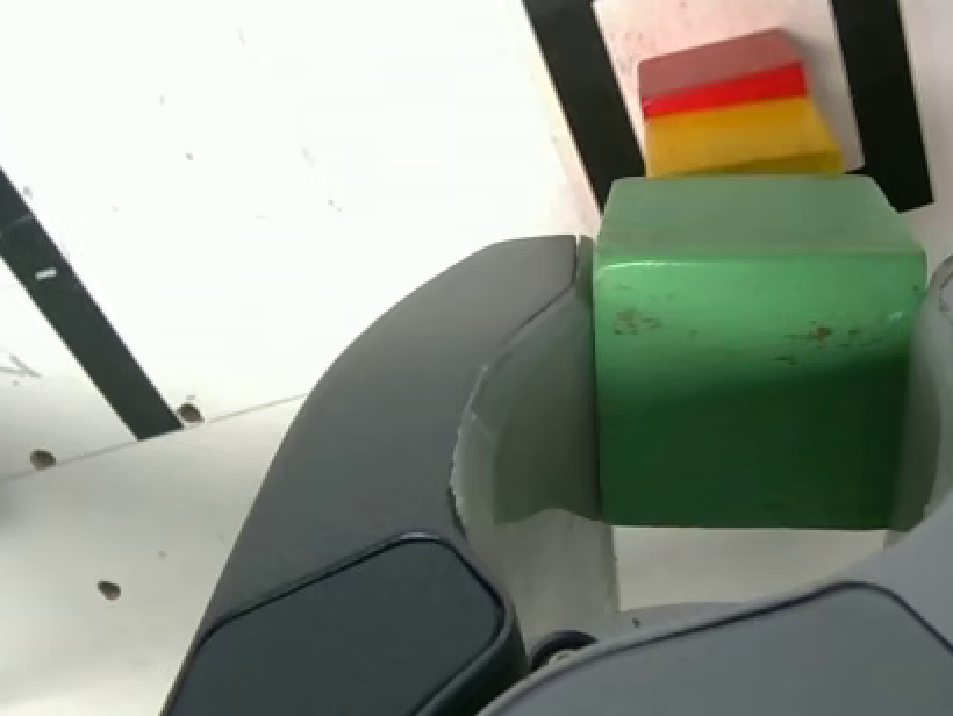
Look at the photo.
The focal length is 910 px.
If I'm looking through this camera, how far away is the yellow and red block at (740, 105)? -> 218 mm
